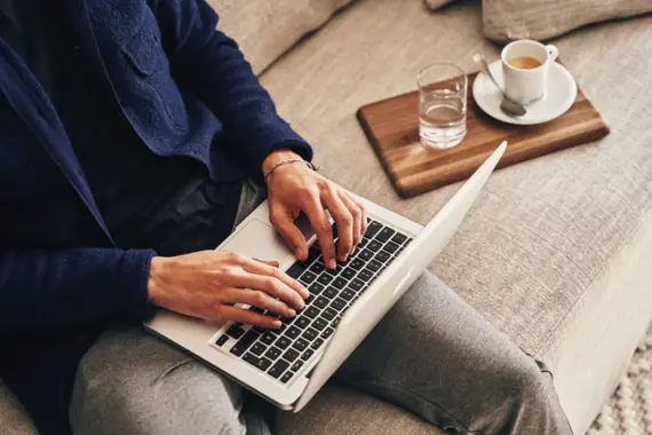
more remote of the wooden tray at (476, 144) and the laptop at (327, 303) ... The wooden tray.
the laptop keyboard at (318, 306) depth from viewpoint ... 1.50 m.
the white saucer at (534, 111) distance from viewpoint ... 1.81 m.
distance from camera to the drinking glass at (442, 105) ... 1.81 m.
the laptop at (327, 303)–the wooden tray at (476, 144) distance ... 0.41 m.
